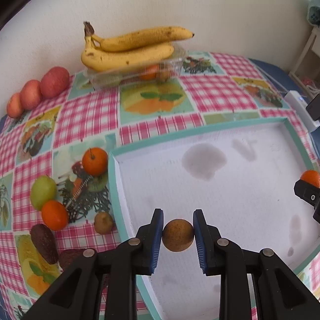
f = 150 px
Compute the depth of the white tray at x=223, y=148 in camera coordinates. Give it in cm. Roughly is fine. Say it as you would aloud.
twenty centimetres
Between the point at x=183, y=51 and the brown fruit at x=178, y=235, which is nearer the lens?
the brown fruit at x=178, y=235
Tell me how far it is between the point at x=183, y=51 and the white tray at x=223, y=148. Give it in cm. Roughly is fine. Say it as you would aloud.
twenty centimetres
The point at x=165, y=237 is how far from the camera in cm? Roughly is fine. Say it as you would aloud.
eleven centimetres
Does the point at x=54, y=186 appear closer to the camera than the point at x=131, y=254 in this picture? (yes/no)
no
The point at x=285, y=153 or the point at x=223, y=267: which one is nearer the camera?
the point at x=223, y=267
